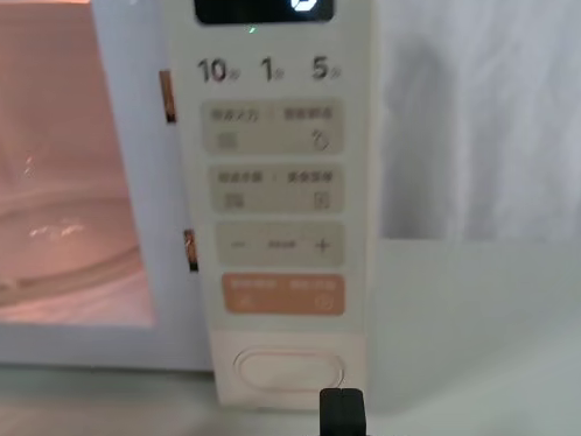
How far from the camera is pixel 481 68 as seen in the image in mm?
487

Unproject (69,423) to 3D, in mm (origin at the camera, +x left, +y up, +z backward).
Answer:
(128, -119, -265)

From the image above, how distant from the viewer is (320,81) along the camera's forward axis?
18.2 centimetres

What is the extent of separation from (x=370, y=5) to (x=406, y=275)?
280 mm

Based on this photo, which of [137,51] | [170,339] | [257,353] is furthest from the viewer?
[170,339]

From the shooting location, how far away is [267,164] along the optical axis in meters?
0.20

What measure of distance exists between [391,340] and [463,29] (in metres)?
0.34

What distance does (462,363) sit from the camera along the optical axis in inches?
11.71

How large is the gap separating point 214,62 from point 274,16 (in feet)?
0.10

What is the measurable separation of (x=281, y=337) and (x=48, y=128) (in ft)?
1.25

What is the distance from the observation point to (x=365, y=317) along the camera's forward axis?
221mm

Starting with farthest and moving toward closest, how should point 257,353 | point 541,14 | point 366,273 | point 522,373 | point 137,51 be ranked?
1. point 541,14
2. point 522,373
3. point 257,353
4. point 366,273
5. point 137,51

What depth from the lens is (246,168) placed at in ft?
0.65

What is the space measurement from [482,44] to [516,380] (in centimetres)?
35.3

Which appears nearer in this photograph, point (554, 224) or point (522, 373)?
point (522, 373)

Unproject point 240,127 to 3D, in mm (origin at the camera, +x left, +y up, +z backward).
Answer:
(20, 37, -193)

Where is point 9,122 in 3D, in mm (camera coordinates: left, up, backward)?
(282, 95, -482)

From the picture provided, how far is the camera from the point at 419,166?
0.54m

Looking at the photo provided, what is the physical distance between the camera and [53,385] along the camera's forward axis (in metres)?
0.29

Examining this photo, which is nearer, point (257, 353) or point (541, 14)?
point (257, 353)

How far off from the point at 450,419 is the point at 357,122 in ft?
0.59

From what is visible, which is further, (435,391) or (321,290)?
(435,391)

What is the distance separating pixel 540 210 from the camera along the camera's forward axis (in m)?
0.53
